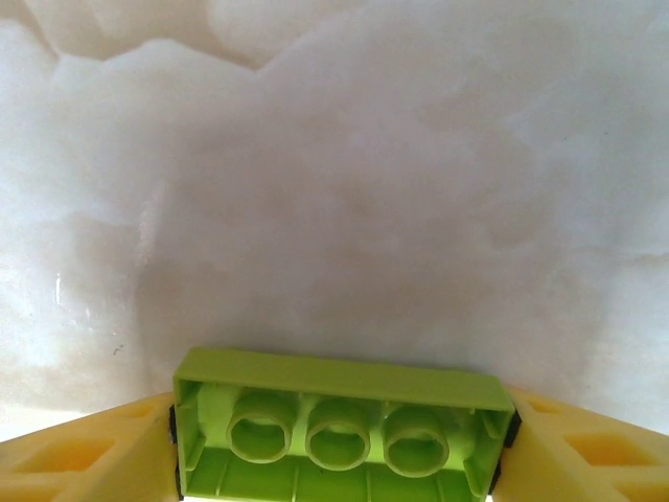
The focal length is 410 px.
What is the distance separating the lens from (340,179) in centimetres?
7.6

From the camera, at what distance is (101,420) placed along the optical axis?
0.074 metres

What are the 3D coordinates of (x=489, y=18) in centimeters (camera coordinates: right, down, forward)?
(2.5, -3.8, 6.6)

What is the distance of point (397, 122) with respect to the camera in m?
0.072

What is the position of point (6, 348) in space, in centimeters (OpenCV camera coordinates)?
(-7.4, 2.1, 9.1)

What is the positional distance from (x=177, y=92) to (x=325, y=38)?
27 mm

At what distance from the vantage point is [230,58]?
69mm

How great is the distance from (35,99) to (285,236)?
51 mm

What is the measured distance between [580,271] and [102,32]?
9.7 centimetres

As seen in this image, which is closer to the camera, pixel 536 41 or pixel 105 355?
pixel 536 41

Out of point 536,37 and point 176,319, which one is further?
point 176,319

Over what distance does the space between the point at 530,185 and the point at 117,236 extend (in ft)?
0.262

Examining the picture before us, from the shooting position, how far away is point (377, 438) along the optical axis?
3.55 inches

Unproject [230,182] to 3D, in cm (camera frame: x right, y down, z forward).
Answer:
(-1.9, -1.4, 7.7)

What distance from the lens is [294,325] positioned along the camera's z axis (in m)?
0.087

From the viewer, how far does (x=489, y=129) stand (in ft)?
0.236

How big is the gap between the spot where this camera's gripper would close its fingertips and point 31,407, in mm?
73

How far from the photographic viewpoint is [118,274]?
0.276ft

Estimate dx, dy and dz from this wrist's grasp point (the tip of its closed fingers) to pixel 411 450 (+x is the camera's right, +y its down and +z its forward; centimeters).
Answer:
(1.6, 0.7, -0.4)

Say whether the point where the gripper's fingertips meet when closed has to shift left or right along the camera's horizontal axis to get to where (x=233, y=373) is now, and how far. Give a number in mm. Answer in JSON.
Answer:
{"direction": "left", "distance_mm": 20}

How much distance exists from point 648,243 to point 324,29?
0.072 metres

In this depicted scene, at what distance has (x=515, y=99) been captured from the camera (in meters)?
0.070
